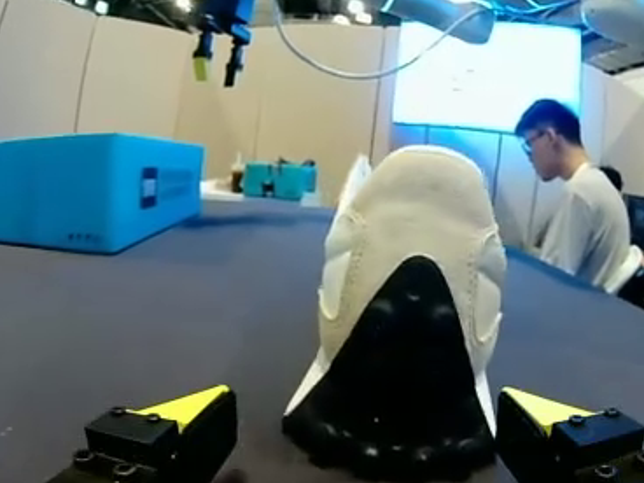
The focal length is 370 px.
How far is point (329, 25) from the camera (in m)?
2.143
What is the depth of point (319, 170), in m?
2.388
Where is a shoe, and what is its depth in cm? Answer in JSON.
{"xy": [392, 401], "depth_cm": 12.0}
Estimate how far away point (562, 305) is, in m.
0.372
